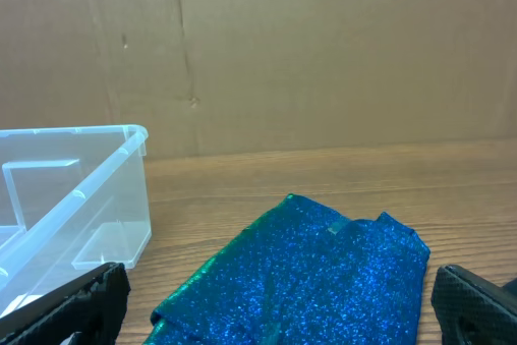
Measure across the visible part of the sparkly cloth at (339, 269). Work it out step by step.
Real size ~ 21.2 cm
Edge pixels: (198, 268), (424, 271)
Size in pixels = sqrt((424 - 198)**2 + (271 - 268)**2) = 226 px
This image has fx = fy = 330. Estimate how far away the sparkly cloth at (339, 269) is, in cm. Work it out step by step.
Depth = focal length * real size / size in pixels = 330 * 21.2 / 226 = 31.0 cm
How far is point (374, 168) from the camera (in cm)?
56.5
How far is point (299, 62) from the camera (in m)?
0.589
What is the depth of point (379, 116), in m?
0.639
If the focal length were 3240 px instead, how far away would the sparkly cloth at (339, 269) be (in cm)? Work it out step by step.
Depth = focal length * real size / size in pixels = 3240 * 21.2 / 226 = 303.9 cm
